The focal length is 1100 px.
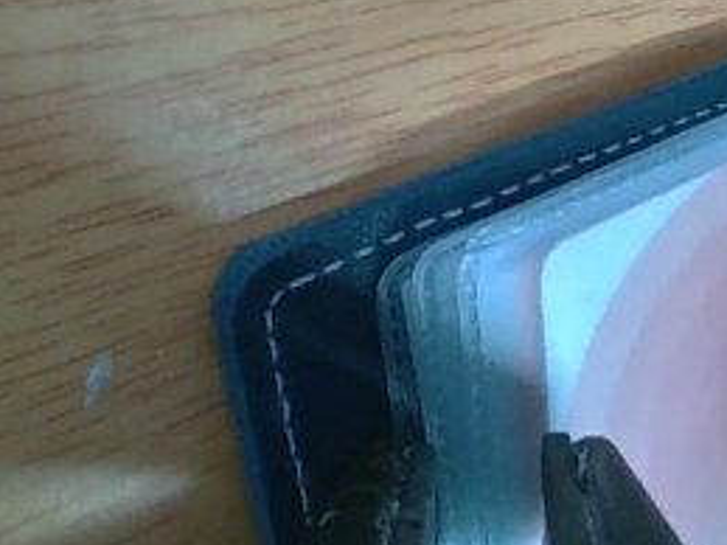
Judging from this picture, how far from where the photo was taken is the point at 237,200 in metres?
0.084

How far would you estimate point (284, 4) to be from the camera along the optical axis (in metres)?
0.081

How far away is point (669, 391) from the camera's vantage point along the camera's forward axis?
10.7 cm

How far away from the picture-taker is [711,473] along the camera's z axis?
11.5 centimetres

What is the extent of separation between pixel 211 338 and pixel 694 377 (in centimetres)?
4.9

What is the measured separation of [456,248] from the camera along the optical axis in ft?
0.291

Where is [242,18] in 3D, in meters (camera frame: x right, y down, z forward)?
(-0.009, -0.018, 0.079)

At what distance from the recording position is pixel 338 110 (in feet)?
0.284

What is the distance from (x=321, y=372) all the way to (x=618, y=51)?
0.136 ft

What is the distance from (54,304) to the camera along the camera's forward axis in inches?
3.13

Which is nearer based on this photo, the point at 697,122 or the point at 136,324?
the point at 136,324

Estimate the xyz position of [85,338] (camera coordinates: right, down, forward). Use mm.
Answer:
(-19, 4, 82)

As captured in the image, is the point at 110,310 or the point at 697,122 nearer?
the point at 110,310

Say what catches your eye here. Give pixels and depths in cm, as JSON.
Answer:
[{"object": "card holder", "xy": [296, 338], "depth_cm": 8.8}]

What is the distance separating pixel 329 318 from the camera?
8.8cm

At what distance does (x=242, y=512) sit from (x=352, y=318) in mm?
19

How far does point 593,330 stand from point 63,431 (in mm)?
44
